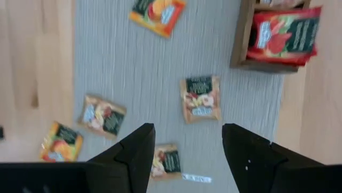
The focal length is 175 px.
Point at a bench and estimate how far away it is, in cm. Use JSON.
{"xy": [32, 64], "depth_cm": 31.5}
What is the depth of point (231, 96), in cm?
30.1
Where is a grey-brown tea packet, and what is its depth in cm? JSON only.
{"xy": [201, 99], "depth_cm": 30.3}
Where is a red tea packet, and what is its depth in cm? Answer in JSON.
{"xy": [286, 34], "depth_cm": 22.6}
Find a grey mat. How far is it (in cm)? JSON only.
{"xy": [123, 64], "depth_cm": 30.6}
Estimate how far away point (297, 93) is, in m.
0.294
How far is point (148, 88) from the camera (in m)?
0.308
